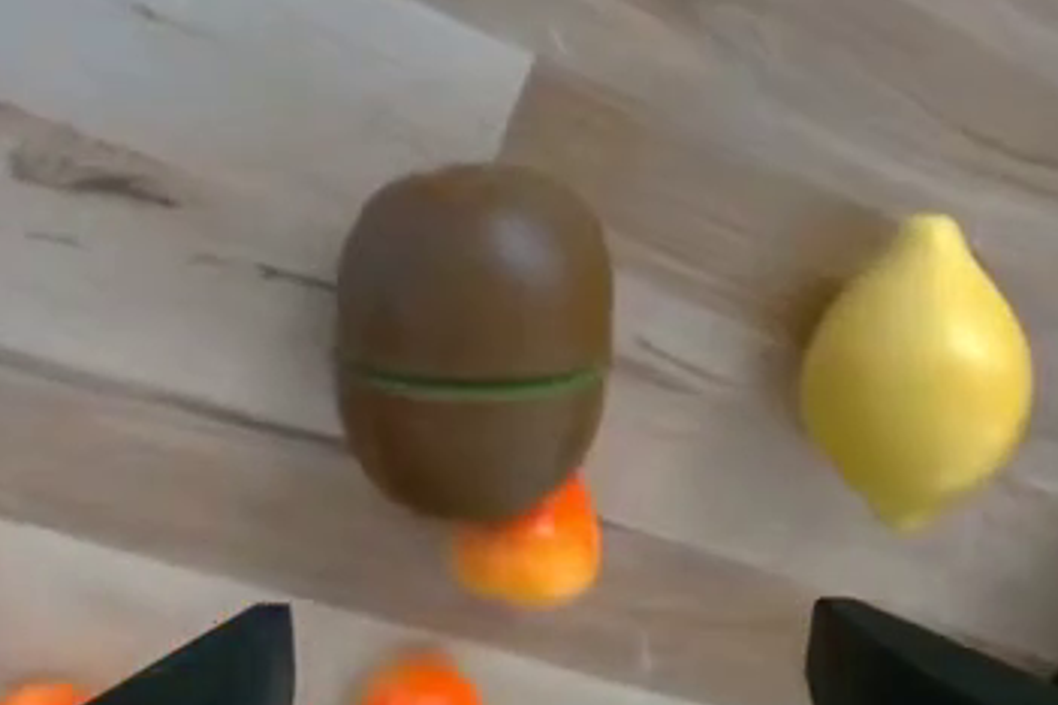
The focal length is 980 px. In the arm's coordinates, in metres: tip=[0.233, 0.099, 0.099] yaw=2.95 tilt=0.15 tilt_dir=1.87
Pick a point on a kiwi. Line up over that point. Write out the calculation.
Kiwi: at (477, 338)
Where the gripper would land: (511, 384)
Gap right in the image ≈ -0.005 m
Gap up in the image ≈ 0.007 m
Image right, in the arm's axes = (cos(yaw), sin(yaw)) = (cos(2.95), sin(2.95)) = (-0.982, 0.190)
Image up, in the arm's axes = (-sin(yaw), cos(yaw)) = (-0.190, -0.982)
Move = gap right · image right + gap up · image up = -0.005 · (-0.982, 0.190) + 0.007 · (-0.190, -0.982) = (0.004, -0.008) m
Goal = tip + move = (0.233, 0.099) + (0.004, -0.008) = (0.237, 0.091) m
Distance to move = √(0.004² + (-0.008)²) = 0.009 m
Lined up already (within 0.02 m)? 0.009 < 0.02, so yes
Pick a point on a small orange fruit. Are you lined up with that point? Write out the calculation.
Small orange fruit: at (529, 552)
Where the gripper would land: (511, 384)
Gap right in the image ≈ 0.006 m
Gap up in the image ≈ -0.045 m
Image right, in the arm's axes = (cos(yaw), sin(yaw)) = (cos(2.95), sin(2.95)) = (-0.982, 0.190)
Image up, in the arm's axes = (-sin(yaw), cos(yaw)) = (-0.190, -0.982)
Move = gap right · image right + gap up · image up = 0.006 · (-0.982, 0.190) + (-0.045) · (-0.190, -0.982) = (0.003, 0.045) m
Goal = tip + move = (0.233, 0.099) + (0.003, 0.045) = (0.236, 0.144) m
Distance to move = √(0.003² + 0.045²) = 0.045 m
Lined up (within 0.02 m)? 0.045 ≥ 0.02, so no
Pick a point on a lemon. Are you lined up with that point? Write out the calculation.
Lemon: at (917, 369)
Where the gripper would land: (511, 384)
Gap right in the image ≈ 0.080 m
Gap up in the image ≈ -0.005 m
Image right, in the arm's axes = (cos(yaw), sin(yaw)) = (cos(2.95), sin(2.95)) = (-0.982, 0.190)
Image up, in the arm's axes = (-sin(yaw), cos(yaw)) = (-0.190, -0.982)
Move = gap right · image right + gap up · image up = 0.080 · (-0.982, 0.190) + (-0.005) · (-0.190, -0.982) = (-0.078, 0.020) m
Goal = tip + move = (0.233, 0.099) + (-0.078, 0.020) = (0.155, 0.119) m
Distance to move = √((-0.078)² + 0.020²) = 0.081 m
Lined up (within 0.02 m)? 0.081 ≥ 0.02, so no
